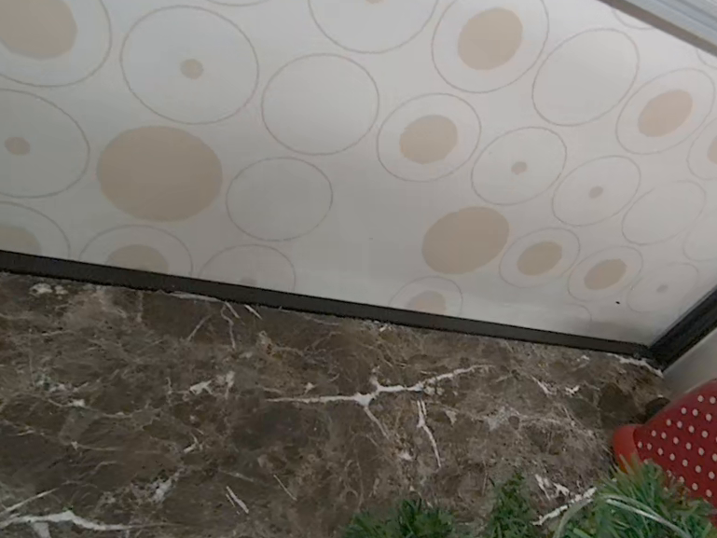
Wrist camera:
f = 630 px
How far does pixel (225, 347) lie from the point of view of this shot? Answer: 61.9 centimeters
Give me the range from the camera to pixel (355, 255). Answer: 70.7 centimeters
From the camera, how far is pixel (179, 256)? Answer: 66.3 centimeters
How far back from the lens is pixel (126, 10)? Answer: 47.0 centimeters
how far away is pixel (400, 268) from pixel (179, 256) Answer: 24.3 centimeters
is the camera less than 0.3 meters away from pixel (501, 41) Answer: no
